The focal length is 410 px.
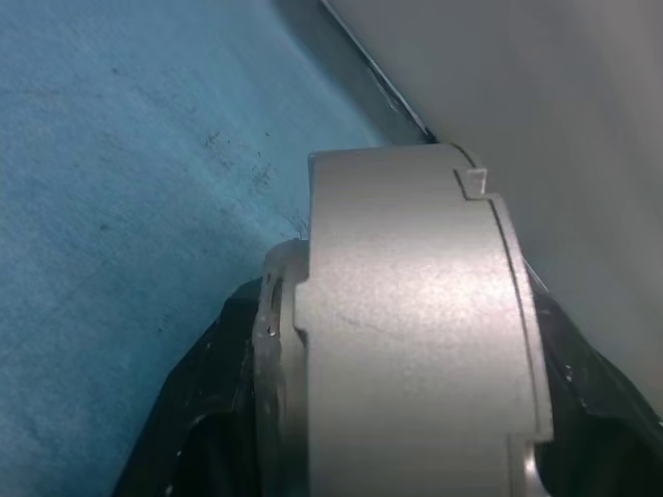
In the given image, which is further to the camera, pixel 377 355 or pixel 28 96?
pixel 28 96

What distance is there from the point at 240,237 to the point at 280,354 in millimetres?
91

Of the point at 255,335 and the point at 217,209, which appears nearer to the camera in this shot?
the point at 255,335

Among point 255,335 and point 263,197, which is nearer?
point 255,335

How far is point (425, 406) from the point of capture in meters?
0.056

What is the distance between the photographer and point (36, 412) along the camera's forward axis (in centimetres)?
7.4

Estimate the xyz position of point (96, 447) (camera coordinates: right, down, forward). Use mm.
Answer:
(-45, 38, 76)

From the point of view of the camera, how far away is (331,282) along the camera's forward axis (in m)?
0.062

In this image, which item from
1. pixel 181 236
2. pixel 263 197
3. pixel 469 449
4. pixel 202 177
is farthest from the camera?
pixel 263 197

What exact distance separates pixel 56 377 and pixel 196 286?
0.149 feet

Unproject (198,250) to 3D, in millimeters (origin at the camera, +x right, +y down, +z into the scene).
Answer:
(-42, 1, 130)

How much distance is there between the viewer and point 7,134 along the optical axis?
0.331 feet

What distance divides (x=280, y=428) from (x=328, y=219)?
3.4 cm

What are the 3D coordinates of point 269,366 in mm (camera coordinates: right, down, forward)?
(-10, 19, 64)

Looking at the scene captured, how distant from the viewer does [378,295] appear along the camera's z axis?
6.1 centimetres

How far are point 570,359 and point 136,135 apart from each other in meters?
0.138

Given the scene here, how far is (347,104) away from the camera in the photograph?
0.353 m

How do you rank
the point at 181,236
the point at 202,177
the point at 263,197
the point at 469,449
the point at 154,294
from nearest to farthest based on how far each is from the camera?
the point at 469,449 → the point at 154,294 → the point at 181,236 → the point at 202,177 → the point at 263,197

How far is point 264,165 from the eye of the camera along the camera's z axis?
188 millimetres

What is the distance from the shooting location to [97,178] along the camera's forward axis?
0.378 feet

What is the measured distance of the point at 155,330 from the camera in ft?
0.332

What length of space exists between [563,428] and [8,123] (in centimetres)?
13.8
